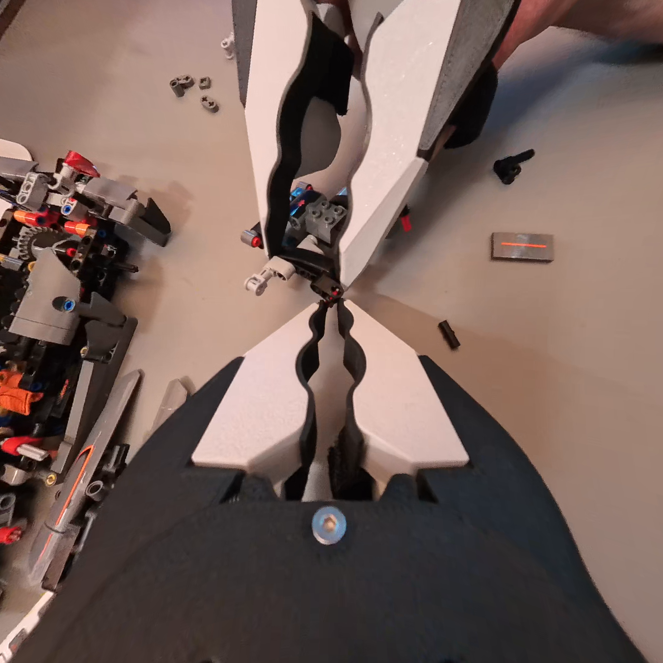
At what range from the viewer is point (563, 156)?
16.9 cm

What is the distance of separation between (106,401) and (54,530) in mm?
67

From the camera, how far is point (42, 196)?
0.178 metres

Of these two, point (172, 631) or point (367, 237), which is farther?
point (367, 237)

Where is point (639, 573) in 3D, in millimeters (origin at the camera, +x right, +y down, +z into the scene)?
(140, 110, 126)

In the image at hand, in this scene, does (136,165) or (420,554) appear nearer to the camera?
(420,554)

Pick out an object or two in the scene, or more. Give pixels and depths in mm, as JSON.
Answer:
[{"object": "flat grey tile", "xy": [522, 248], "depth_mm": 159}, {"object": "small black pin", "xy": [448, 334], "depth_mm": 153}, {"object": "tiny black connector", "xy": [328, 288], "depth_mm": 132}]

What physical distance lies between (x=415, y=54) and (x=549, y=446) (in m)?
0.175

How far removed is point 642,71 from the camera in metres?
0.173

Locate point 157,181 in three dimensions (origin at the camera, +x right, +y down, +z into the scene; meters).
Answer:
(-0.128, -0.110, 0.204)

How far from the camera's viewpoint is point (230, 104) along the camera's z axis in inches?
8.27

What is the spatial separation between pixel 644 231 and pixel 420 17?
16.9 cm

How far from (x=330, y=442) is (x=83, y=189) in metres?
0.213

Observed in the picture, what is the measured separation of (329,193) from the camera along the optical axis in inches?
7.28

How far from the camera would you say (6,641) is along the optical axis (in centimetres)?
15.3

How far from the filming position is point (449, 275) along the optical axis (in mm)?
164

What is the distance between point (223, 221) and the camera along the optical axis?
0.191 meters

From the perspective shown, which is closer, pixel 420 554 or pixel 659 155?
pixel 420 554
